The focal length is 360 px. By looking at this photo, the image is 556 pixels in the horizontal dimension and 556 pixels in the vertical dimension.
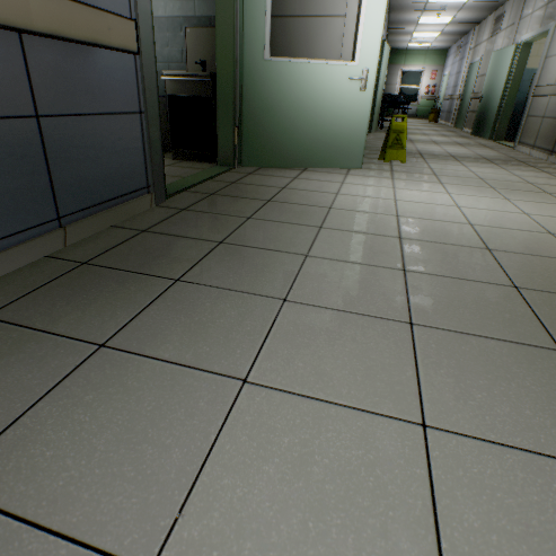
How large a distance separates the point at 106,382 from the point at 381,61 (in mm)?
9515

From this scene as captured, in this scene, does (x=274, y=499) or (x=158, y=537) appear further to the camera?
(x=274, y=499)

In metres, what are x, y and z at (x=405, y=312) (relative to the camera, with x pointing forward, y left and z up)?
(1.48, -0.51, -0.14)

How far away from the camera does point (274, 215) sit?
2.56 metres

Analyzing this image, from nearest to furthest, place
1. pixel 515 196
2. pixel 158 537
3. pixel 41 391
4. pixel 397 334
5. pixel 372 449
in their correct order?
pixel 158 537, pixel 372 449, pixel 41 391, pixel 397 334, pixel 515 196

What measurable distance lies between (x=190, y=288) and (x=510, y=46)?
1027 cm

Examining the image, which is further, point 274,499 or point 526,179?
point 526,179

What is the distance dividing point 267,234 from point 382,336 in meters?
1.11

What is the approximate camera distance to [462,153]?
635 centimetres

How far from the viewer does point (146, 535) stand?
27.5 inches

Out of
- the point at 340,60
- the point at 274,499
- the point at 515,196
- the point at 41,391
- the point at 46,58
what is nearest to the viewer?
the point at 274,499

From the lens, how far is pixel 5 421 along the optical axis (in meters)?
0.90

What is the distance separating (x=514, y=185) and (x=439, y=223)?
6.90ft

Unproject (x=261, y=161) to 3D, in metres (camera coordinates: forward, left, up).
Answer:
(4.05, 0.20, 1.33)

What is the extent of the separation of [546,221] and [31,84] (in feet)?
11.1

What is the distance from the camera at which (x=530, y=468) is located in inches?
34.9

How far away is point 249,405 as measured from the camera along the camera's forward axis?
1.00 metres

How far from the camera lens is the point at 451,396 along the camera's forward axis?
108 cm

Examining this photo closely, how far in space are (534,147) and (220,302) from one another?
7.45 m

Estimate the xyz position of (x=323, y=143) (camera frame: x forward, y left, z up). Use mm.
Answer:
(4086, -507, 1539)

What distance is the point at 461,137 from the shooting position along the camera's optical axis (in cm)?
974

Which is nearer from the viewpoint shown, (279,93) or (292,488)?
(292,488)

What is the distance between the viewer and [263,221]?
243 centimetres
